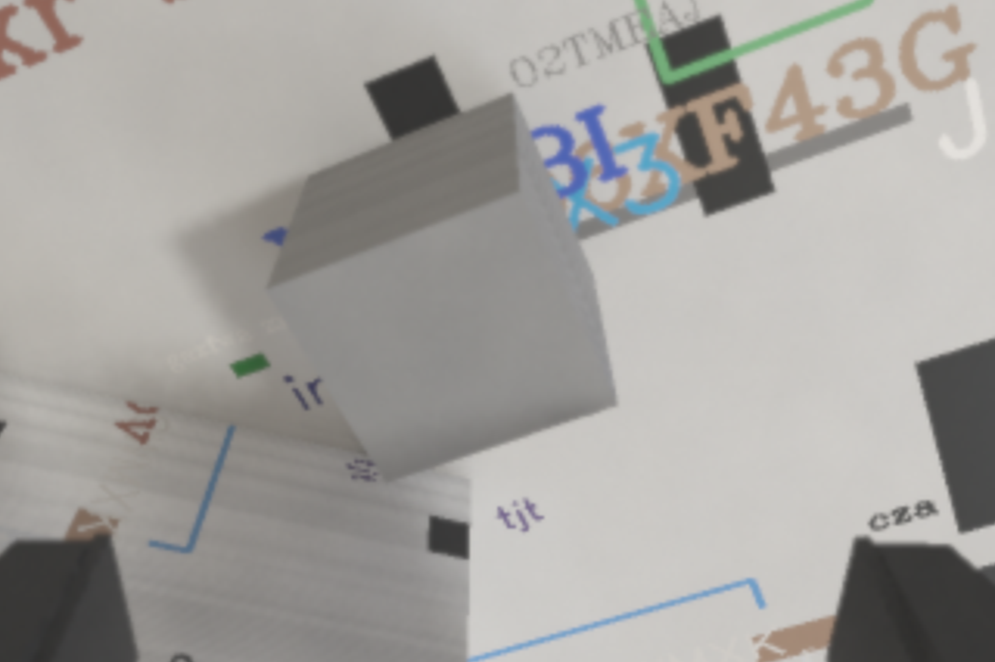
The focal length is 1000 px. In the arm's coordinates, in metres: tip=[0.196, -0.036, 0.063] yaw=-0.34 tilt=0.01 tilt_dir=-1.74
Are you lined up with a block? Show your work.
Block: at (446, 293)
Going straight down, the gripper lands at: (483, 382)
Offset right in the image ≈ -0.004 m
Offset up in the image ≈ 0.012 m
Image right, in the arm's axes = (cos(yaw), sin(yaw)) = (cos(-0.34), sin(-0.34)) = (0.943, -0.333)
Image up, in the arm's axes = (-sin(yaw), cos(yaw)) = (0.333, 0.943)
Move = offset right × image right + offset up × image up = -0.004 × (0.943, -0.333) + 0.012 × (0.333, 0.943) = (0.000, 0.013) m
Target = tip + move = (0.196, -0.036) + (0.000, 0.013) = (0.196, -0.023) m
Length of the move = √(0.000² + 0.013²) = 0.013 m
Lined up (within 0.02 m)? 0.013 < 0.02, so yes
